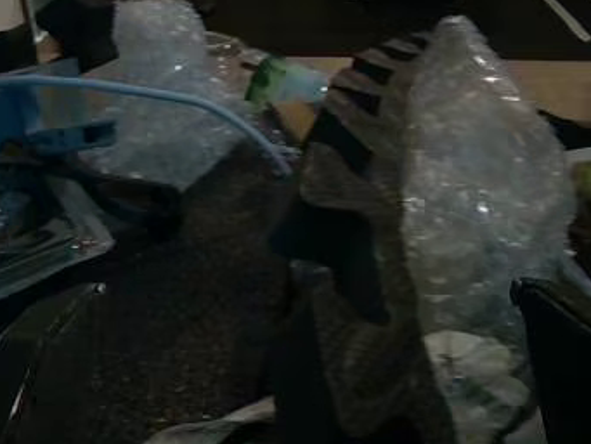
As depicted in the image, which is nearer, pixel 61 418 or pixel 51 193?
pixel 61 418

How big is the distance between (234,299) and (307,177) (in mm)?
61

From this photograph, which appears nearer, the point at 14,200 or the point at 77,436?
the point at 77,436

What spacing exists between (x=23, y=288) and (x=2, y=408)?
0.152 meters

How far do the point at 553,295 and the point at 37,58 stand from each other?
0.287 metres

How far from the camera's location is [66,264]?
0.217m

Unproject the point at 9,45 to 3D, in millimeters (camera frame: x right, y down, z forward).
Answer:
(-135, -84, 325)

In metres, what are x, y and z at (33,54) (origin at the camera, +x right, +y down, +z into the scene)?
(-0.123, -0.079, 0.324)

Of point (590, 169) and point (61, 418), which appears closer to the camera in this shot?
point (61, 418)

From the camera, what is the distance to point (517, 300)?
0.359ft

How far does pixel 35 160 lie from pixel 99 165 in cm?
2.3

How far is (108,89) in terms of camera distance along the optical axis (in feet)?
0.832

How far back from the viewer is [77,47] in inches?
11.91

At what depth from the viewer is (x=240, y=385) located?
0.187 metres

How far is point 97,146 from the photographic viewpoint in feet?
0.815

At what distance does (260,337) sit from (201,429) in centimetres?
5.3

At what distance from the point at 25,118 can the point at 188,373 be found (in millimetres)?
135

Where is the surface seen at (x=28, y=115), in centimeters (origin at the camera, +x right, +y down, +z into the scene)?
(-10.4, -4.2, 26.8)

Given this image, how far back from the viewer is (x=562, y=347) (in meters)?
0.095

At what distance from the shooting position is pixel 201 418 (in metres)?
0.177

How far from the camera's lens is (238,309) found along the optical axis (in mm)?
214
